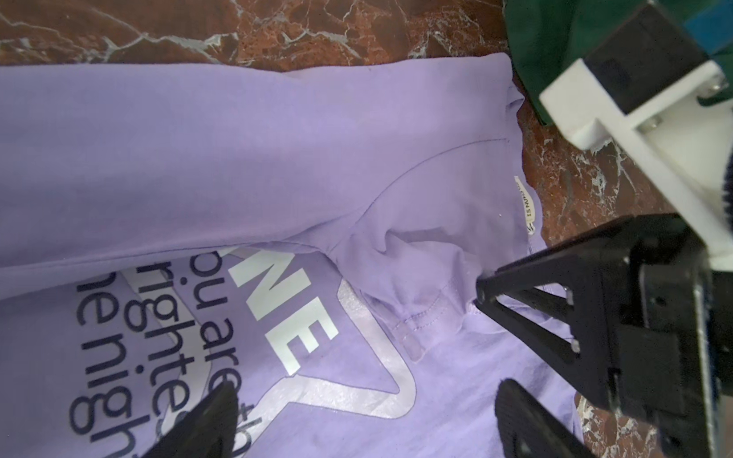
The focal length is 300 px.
Checking: how far is the spot at pixel 340,69 from my camera right now, in mm?
Answer: Approx. 195 mm.
Which would the camera see as farther away: the spot at pixel 667,331 or the spot at pixel 22,200?
Answer: The spot at pixel 22,200.
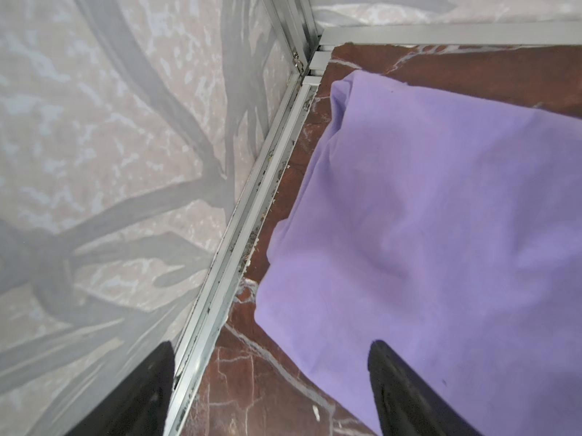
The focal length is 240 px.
Checking: how far is the spot at pixel 333,122 from my camera right now, in mm?
Answer: Approx. 202 mm.
Which would the camera see as farther away: the spot at pixel 303,177 or the spot at pixel 247,100?
Answer: The spot at pixel 247,100.
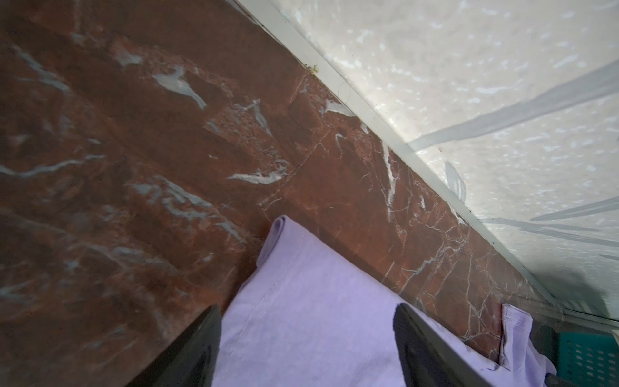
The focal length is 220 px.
Checking: how far is the spot at pixel 64,227 from my camera right now, in mm?
Answer: Approx. 86 mm.
Which would the camera see as farther away: the spot at pixel 201,338 or the spot at pixel 407,266?
Answer: The spot at pixel 407,266.
